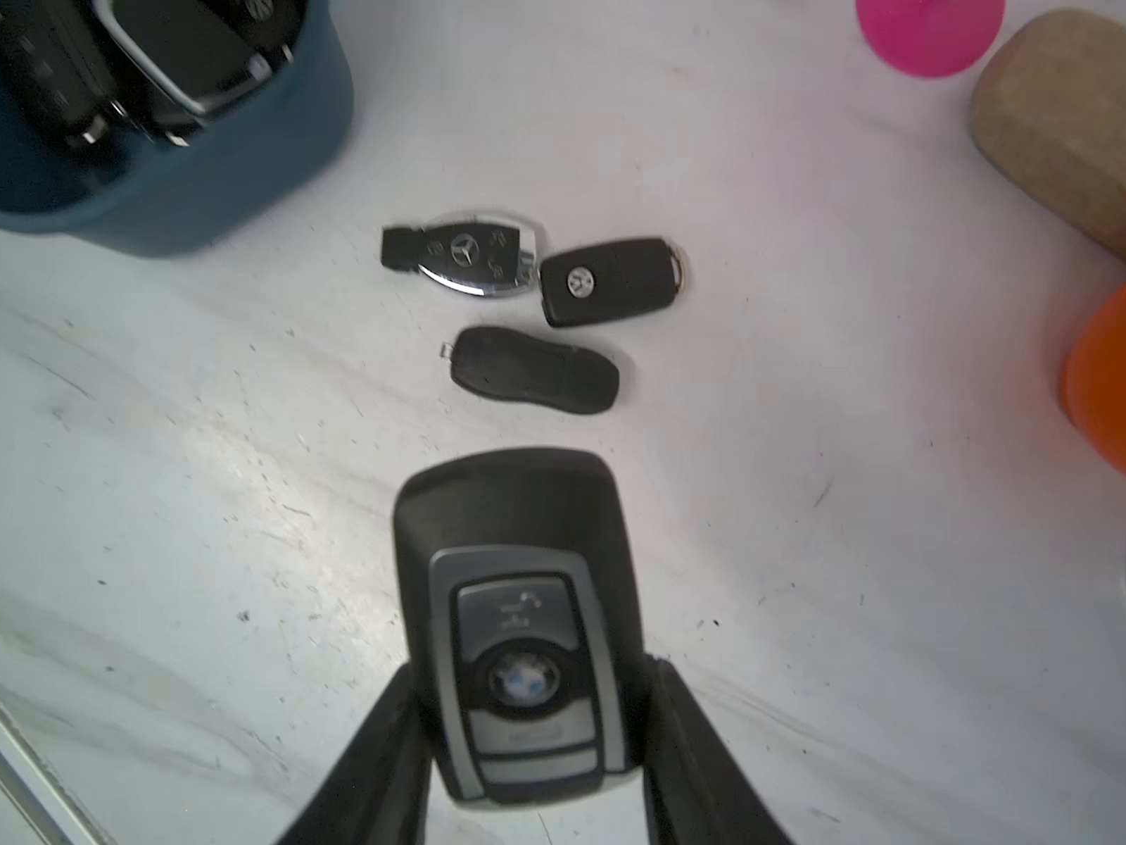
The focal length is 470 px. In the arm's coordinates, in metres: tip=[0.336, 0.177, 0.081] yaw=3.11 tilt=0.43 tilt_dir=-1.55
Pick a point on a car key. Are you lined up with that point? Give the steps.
Car key: pixel (513, 585)
Where the gripper would land: (539, 692)
Error right in the picture ≈ -0.004 m
Error up in the picture ≈ 0.029 m
Picture right, in the arm's axes = (cos(yaw), sin(yaw)) = (cos(3.11), sin(3.11)) = (-1.000, 0.032)
Picture up, in the arm's axes = (-sin(yaw), cos(yaw)) = (-0.032, -1.000)
Move = error right × picture right + error up × picture up = -0.004 × (-1.000, 0.032) + 0.029 × (-0.032, -1.000) = (0.003, -0.029) m
Goal = tip + move = (0.336, 0.177) + (0.003, -0.029) = (0.339, 0.148) m
Length of the move = √(0.003² + (-0.029)²) = 0.029 m
Lined up (within 0.02 m)? 0.029 ≥ 0.02, so no
